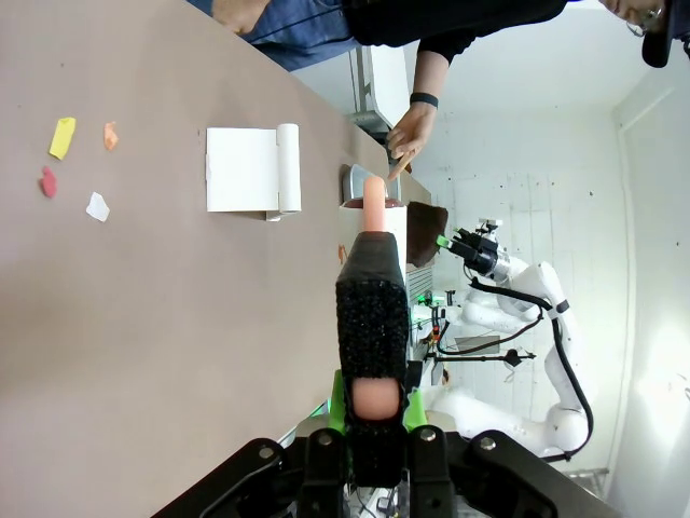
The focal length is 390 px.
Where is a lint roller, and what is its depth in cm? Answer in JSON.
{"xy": [372, 313], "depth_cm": 9.2}
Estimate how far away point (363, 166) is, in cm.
99.7
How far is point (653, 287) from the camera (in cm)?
270.6
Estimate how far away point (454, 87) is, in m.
3.335
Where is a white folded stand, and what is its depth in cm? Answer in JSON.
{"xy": [253, 171], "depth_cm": 45.2}
